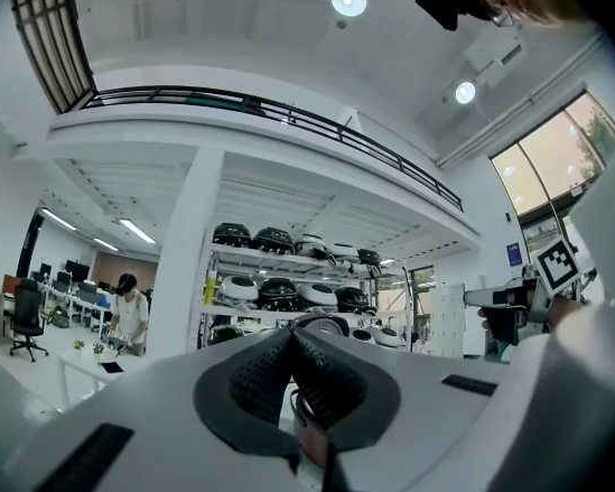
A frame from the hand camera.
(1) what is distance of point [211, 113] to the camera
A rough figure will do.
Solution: about 114 centimetres
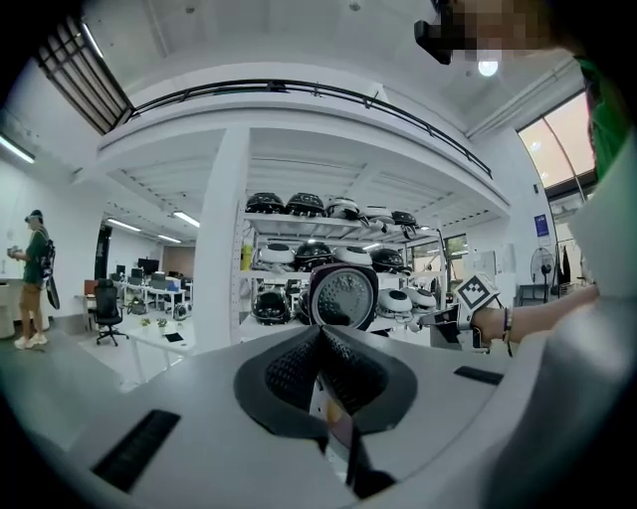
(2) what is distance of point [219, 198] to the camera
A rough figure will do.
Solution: about 91 centimetres
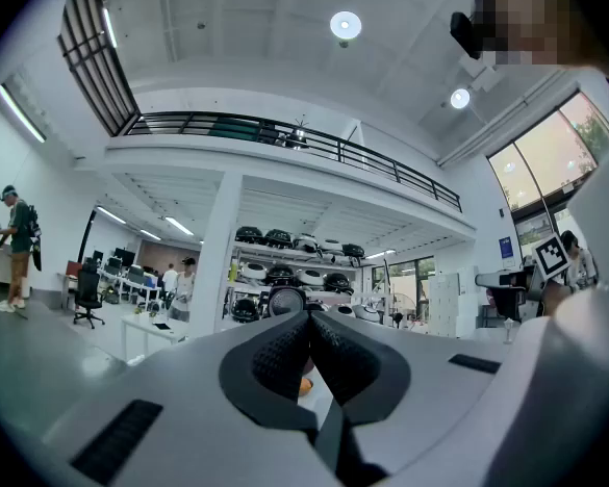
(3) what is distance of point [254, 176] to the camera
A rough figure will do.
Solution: about 172 centimetres
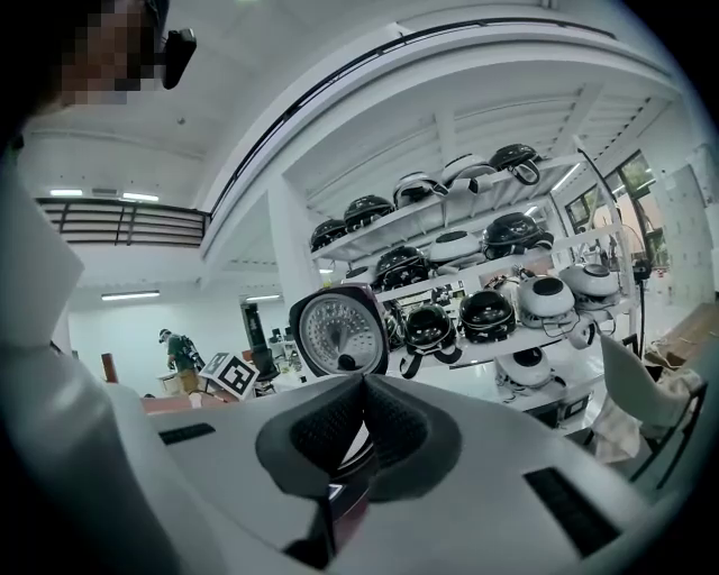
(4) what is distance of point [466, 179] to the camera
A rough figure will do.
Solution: about 67 centimetres
